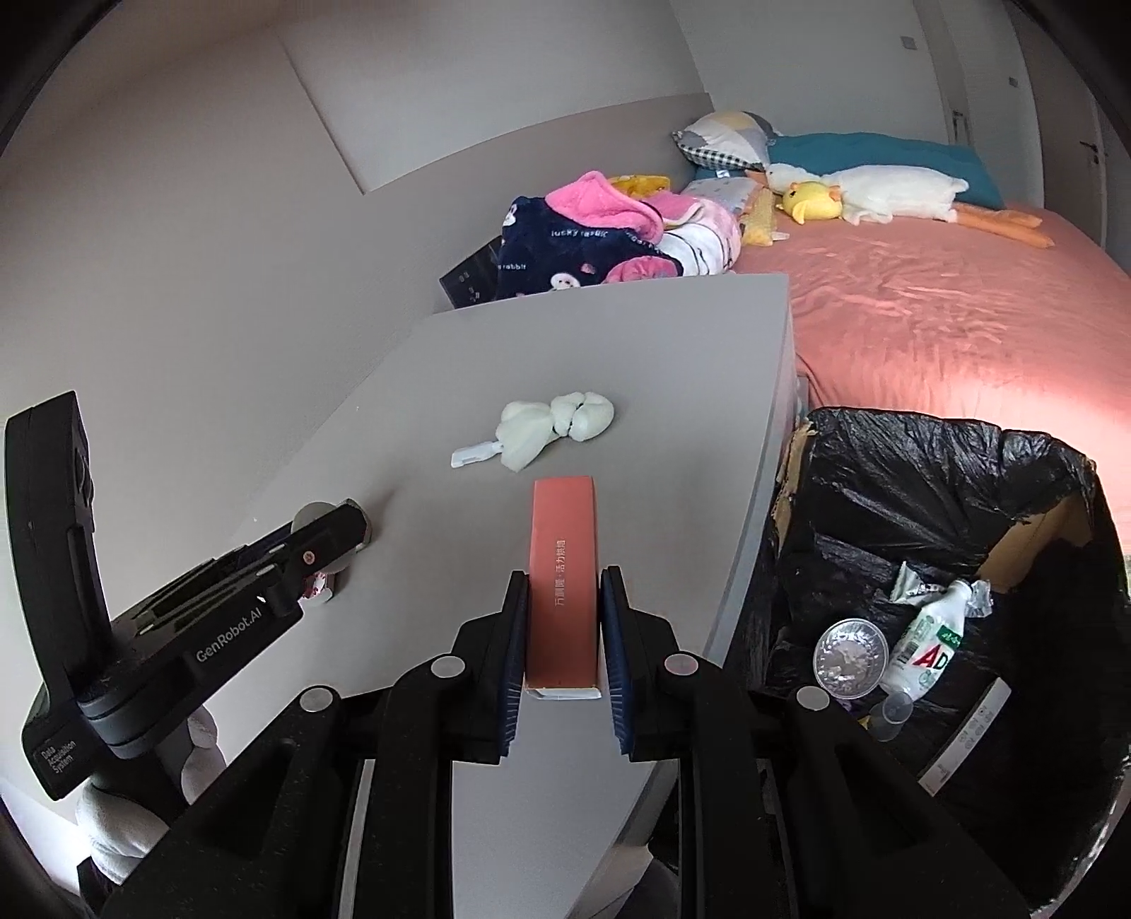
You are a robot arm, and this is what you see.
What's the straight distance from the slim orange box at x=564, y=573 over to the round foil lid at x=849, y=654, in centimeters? About 38.6 cm apart.
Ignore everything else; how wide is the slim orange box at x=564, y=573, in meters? My estimate is 0.018 m.
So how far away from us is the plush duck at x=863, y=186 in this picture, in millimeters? 913 mm or so.
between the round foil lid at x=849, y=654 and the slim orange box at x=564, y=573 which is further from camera The round foil lid sits farther back.
